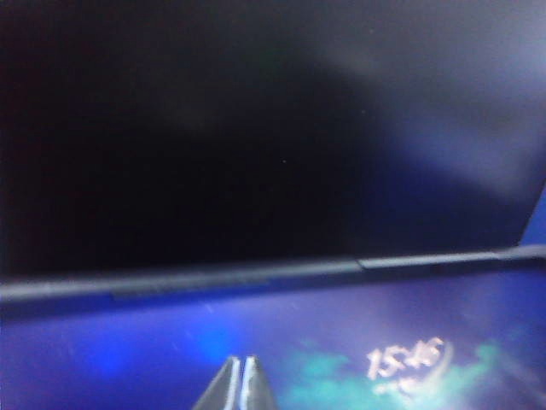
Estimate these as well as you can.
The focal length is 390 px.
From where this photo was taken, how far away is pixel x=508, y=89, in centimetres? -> I'd say 32.8 centimetres.
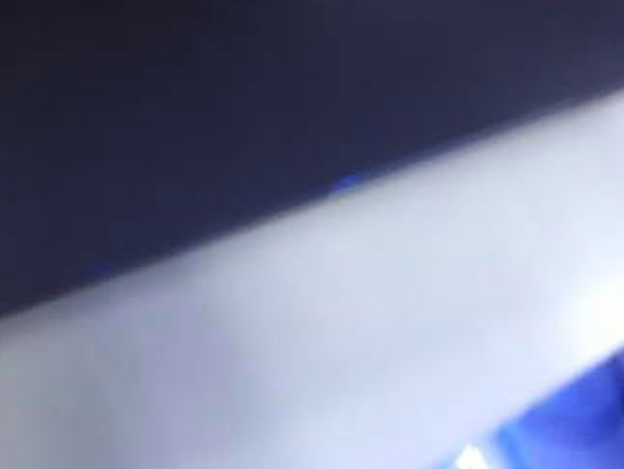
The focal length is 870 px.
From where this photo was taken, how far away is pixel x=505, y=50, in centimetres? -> I'd say 28.5 centimetres.
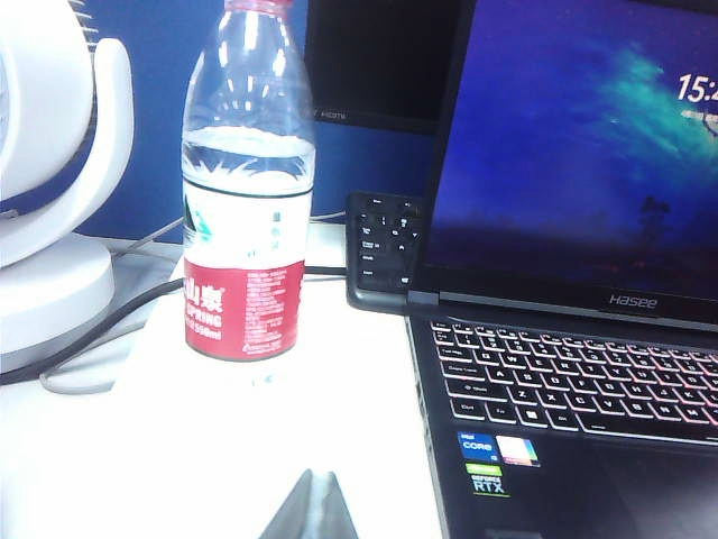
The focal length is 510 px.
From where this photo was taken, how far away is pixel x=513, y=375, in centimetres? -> I'd say 33.0 centimetres.
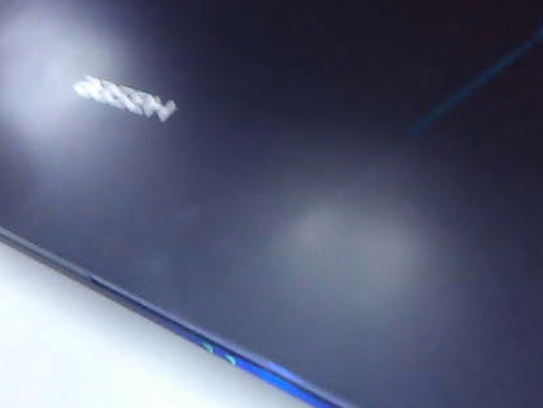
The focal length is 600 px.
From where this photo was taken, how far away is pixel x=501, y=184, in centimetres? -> I'd say 18.1 centimetres.
